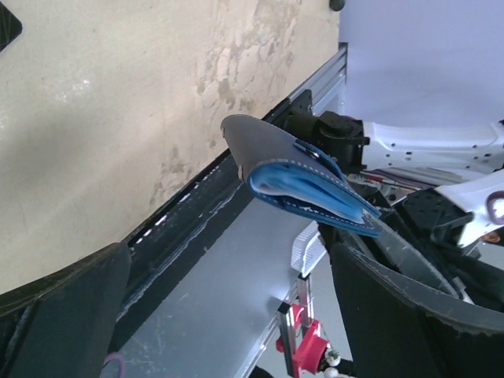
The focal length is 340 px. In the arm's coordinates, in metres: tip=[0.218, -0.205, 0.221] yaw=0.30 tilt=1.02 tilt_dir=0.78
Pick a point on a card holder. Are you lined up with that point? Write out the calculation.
Card holder: at (290, 173)
Where the gripper would land if lowered vertically: (6, 153)
Gap right in the picture ~ 0.029 m
Gap up in the picture ~ 0.029 m (as if seen from straight overhead; perspective puts the point's pixel below the landing spot)
Picture right, in the arm's axes = (cos(yaw), sin(yaw)) = (cos(0.30), sin(0.30)) = (0.955, 0.296)
Picture up, in the arm's axes = (-sin(yaw), cos(yaw)) = (-0.296, 0.955)
Move = gap right * picture right + gap up * picture up = 0.029 * (0.955, 0.296) + 0.029 * (-0.296, 0.955) = (0.019, 0.036) m
Goal = tip + move = (0.218, -0.205) + (0.019, 0.036) = (0.237, -0.169) m
Length of the move = sqrt(0.019**2 + 0.036**2) = 0.041 m
Lined up (within 0.02 m)? 0.041 >= 0.02, so no
